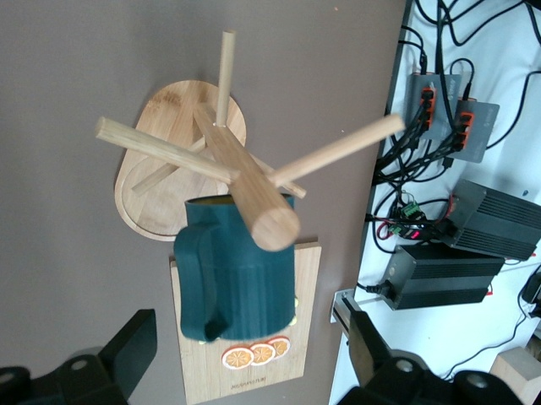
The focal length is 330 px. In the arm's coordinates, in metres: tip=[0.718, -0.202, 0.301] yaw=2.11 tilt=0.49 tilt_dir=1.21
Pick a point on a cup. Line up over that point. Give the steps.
Cup: pixel (241, 270)
Spot straight below the gripper: (230, 268)
Offset right in the picture: about 0.007 m
Offset up in the picture: about -0.003 m
Picture right, in the arm's axes = (cos(yaw), sin(yaw)) = (cos(2.11), sin(2.11)) = (-0.513, 0.858)
Picture up, in the arm's axes = (-sin(yaw), cos(yaw)) = (-0.858, -0.513)
Move = offset right * picture right + offset up * picture up = 0.007 * (-0.513, 0.858) + (-0.003) * (-0.858, -0.513) = (-0.001, 0.008) m
New position = tip + move = (0.718, -0.202) + (-0.001, 0.008) = (0.717, -0.194) m
Distance to move = sqrt((-0.001)^2 + 0.008^2) = 0.008 m
Lined up before moving (within 0.02 m)? 0.008 < 0.02, so yes
